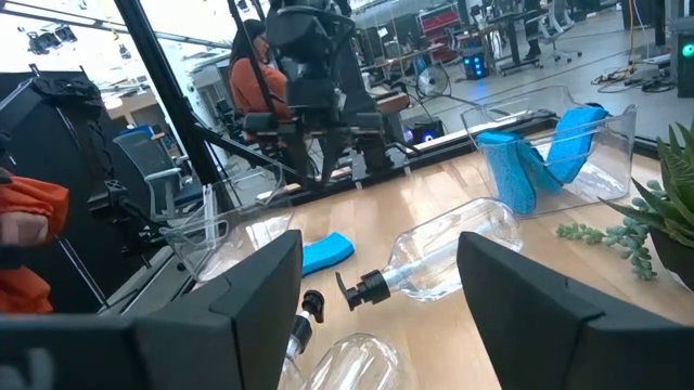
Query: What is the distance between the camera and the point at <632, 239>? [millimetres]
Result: 317 millimetres, roughly.
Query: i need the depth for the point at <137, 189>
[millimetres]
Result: Somewhere near 3169 millimetres.
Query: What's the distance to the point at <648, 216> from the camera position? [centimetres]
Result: Depth: 28.4 centimetres.
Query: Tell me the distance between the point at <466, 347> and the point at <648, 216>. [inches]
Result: The distance is about 7.3 inches.
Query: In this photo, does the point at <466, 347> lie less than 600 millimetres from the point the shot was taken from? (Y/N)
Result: Y
